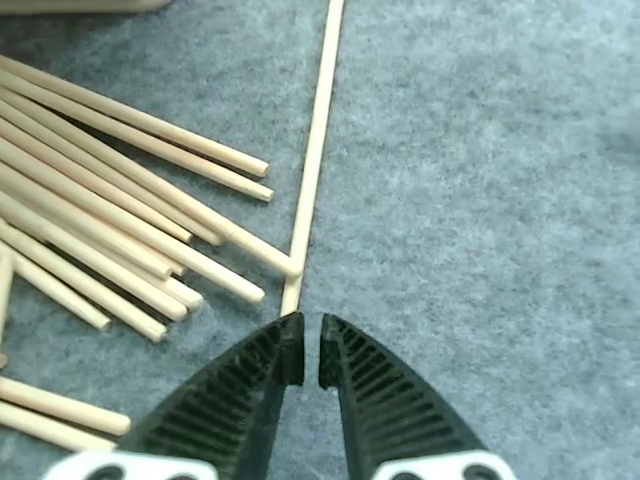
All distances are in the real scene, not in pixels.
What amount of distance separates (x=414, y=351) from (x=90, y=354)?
0.106m

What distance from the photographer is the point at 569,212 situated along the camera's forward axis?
0.159m

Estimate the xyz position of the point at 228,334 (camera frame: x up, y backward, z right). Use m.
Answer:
(-0.031, -0.149, -0.034)

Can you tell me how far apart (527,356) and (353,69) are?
0.121 metres

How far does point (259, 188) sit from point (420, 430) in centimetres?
10.0

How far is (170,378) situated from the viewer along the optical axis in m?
0.145

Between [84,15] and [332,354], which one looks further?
[84,15]

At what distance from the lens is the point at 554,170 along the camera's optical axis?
16.4cm

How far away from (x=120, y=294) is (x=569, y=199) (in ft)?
0.520

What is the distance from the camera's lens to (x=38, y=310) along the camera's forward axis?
152mm

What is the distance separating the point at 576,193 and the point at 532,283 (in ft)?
0.124

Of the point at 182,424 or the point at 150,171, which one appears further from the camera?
the point at 150,171

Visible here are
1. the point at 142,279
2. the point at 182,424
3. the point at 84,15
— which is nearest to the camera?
the point at 182,424

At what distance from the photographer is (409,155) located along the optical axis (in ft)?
0.544

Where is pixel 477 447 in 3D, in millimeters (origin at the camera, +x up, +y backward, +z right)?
(-37, -81, 26)

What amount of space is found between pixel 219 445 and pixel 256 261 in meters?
0.080

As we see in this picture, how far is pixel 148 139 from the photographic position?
0.531 feet

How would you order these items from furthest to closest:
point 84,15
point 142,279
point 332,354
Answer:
point 84,15
point 142,279
point 332,354

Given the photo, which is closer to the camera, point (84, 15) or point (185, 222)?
point (185, 222)

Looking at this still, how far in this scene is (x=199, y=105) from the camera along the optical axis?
173 millimetres

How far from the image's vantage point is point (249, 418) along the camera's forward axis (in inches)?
3.44

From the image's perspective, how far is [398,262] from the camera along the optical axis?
15.5 centimetres

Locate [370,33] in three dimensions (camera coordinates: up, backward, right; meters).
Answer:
(0.082, -0.180, 0.015)
